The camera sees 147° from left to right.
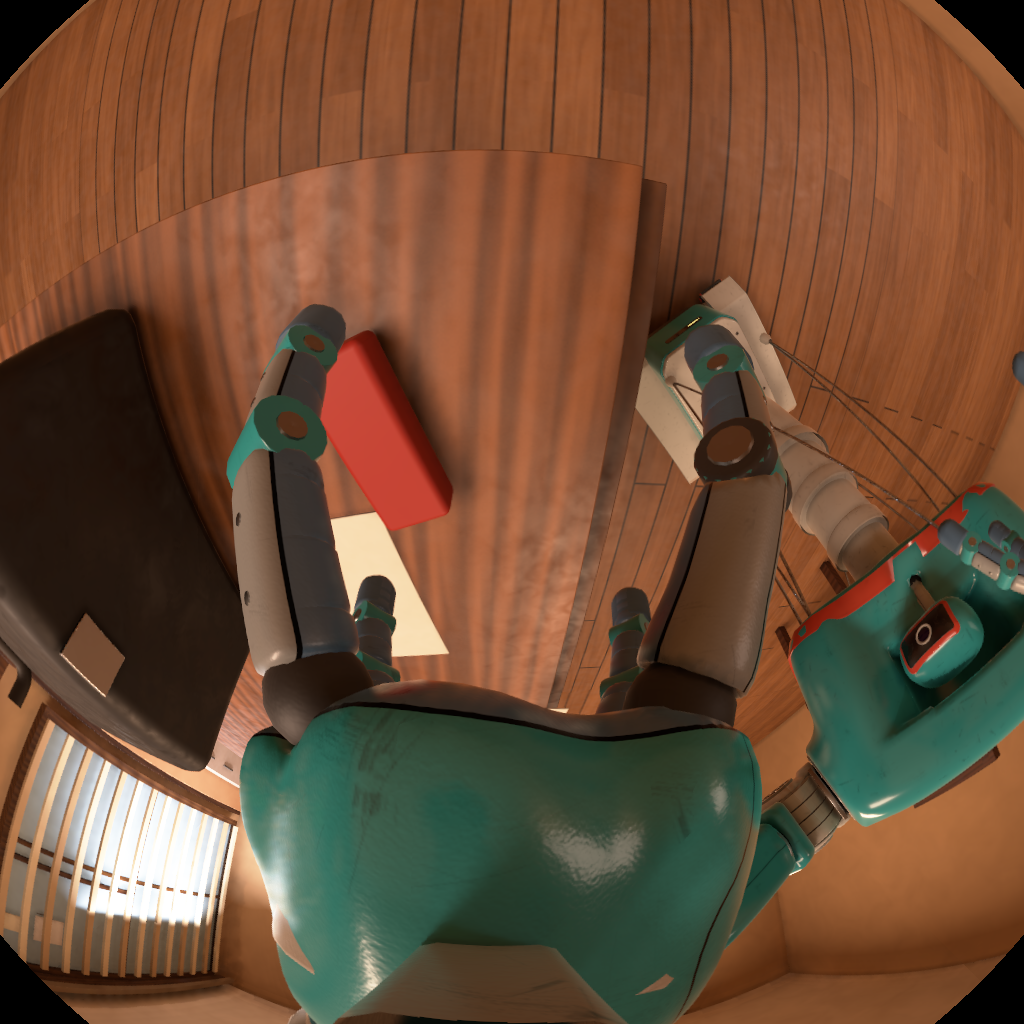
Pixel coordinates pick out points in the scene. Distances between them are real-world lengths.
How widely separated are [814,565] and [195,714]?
7.640 feet

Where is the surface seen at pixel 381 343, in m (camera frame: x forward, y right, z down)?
(0.307, -0.111, -0.143)

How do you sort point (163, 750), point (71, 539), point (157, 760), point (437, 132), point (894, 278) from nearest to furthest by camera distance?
point (71, 539)
point (163, 750)
point (437, 132)
point (894, 278)
point (157, 760)

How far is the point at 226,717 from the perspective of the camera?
0.88 meters

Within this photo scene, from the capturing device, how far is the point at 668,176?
28.36 inches

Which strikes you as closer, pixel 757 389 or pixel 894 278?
pixel 757 389

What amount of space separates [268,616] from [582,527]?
1.337 ft

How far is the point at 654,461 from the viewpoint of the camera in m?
1.26

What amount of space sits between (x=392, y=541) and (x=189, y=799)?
409.5cm

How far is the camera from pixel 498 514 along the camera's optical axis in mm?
422

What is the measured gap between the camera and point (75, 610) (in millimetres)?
192

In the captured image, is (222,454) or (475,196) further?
(222,454)

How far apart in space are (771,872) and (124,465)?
743 mm

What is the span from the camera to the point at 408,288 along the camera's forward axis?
28.0 centimetres

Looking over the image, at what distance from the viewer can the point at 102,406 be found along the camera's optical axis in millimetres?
223

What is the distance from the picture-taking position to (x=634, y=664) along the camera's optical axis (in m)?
0.12

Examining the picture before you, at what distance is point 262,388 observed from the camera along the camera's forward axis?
2.45 inches

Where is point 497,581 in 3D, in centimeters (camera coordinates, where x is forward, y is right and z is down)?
(48.6, -1.8, 8.5)

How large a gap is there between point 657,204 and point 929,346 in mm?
1754

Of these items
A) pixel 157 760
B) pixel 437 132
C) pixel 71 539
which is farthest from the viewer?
pixel 157 760

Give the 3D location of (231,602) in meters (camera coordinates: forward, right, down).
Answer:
(0.459, -0.396, 0.128)

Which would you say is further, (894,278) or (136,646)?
(894,278)

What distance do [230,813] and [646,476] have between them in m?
5.11
